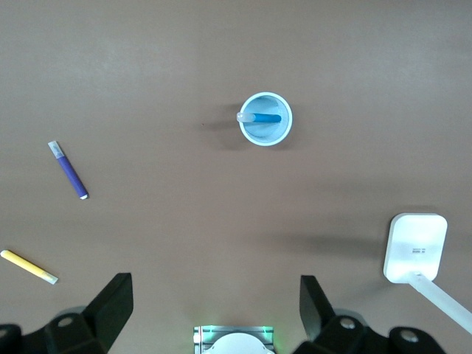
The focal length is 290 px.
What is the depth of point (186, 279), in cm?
66.4
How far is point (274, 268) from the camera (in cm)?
66.0
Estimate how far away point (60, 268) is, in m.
0.655
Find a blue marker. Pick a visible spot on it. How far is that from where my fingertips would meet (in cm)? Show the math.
Where the fingertips would meet: at (218, 282), depth: about 16.4 cm
Blue marker: at (56, 150), depth: about 58.1 cm
Ahead = object depth - fingertip depth = 58.1 - 16.4 = 41.7 cm
Right of the fingertips: about -36.2 cm
Down from the fingertips: about -11.6 cm
Straight-line distance = sqrt(ahead^2 + right^2 + down^2) = sqrt(41.7^2 + (-36.2)^2 + (-11.6)^2) = 56.4 cm
